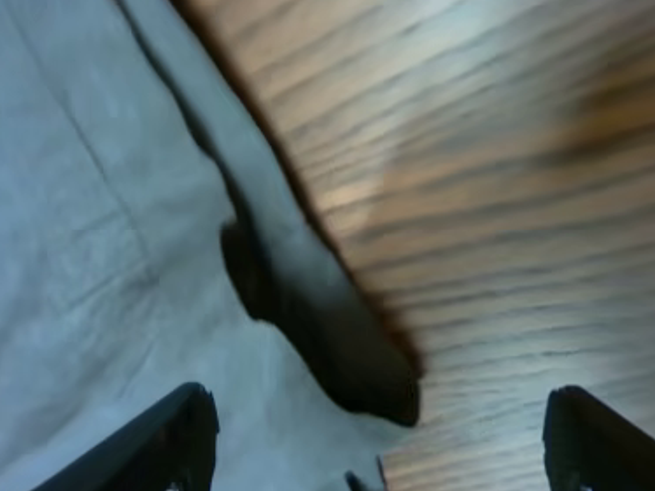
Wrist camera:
- Operator check: the grey cloth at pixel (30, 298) left or right of TCP?
- Left.
- After a 2 in push forward along its pointing axis, is the end effector still shy of the grey cloth? (yes/no)
- Yes.
